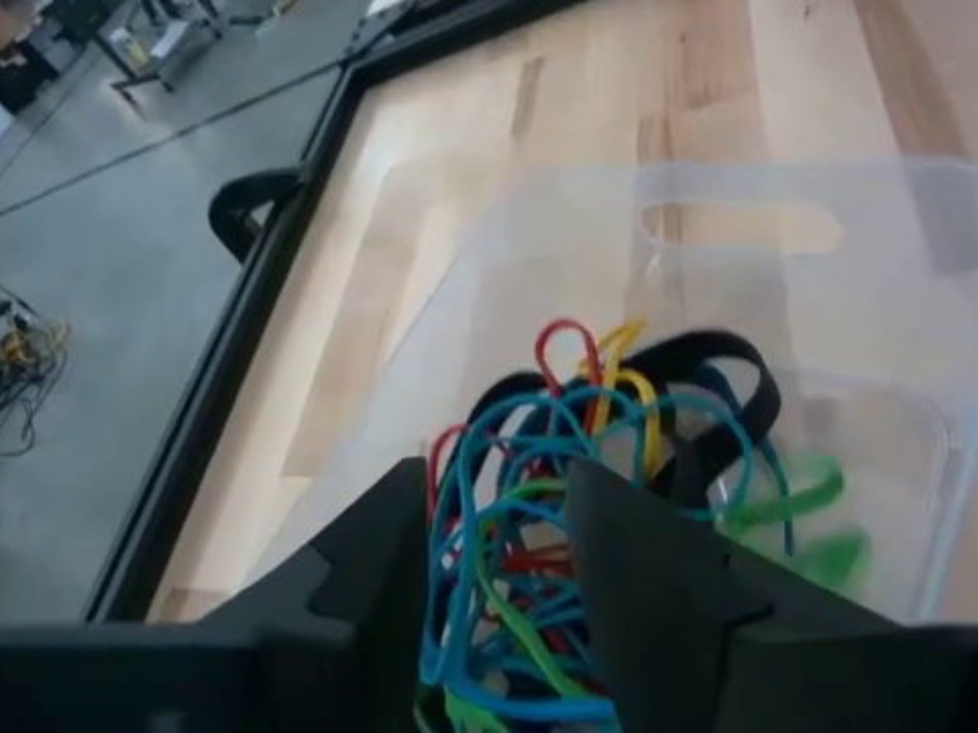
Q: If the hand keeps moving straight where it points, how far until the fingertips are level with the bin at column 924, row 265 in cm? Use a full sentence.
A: Projected onto the approach axis, the distance from the fingertips to the bin at column 924, row 265 comes to 12.2 cm.
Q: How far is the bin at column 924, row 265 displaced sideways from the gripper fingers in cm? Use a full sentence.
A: Laterally, the bin at column 924, row 265 lies away from the gripper tips by 15.2 cm to the right.
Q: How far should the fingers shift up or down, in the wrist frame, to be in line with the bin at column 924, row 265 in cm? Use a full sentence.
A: From the hand camera's perspective, the bin at column 924, row 265 is offset from the gripper centerline by 1.4 cm up.
